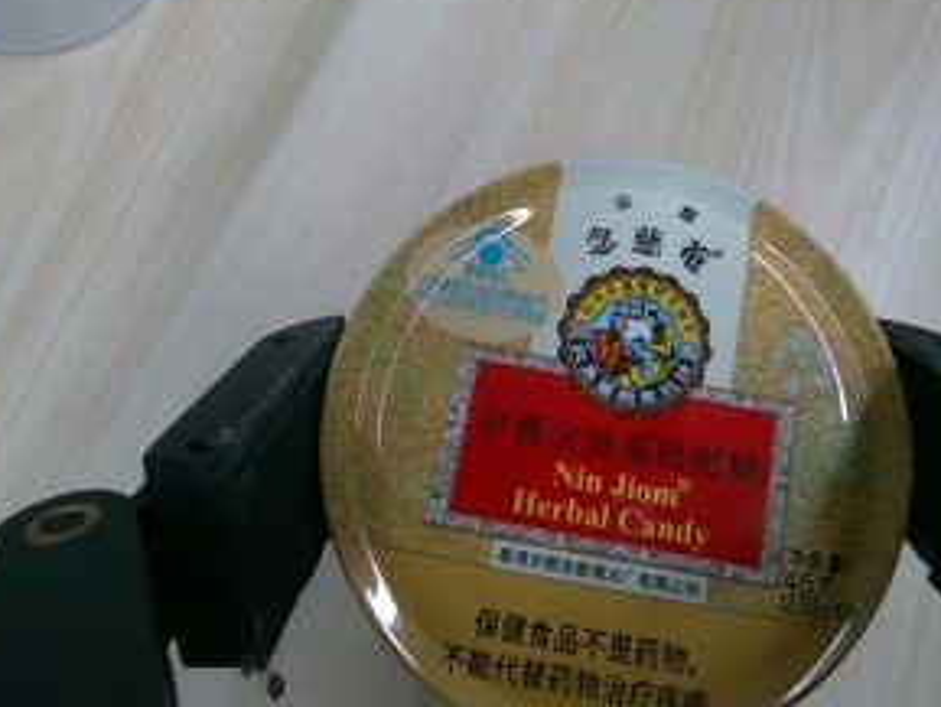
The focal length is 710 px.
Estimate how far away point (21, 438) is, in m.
0.138
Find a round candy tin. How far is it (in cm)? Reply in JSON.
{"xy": [613, 457], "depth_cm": 7.9}
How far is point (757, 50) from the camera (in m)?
0.169
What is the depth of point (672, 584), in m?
0.076
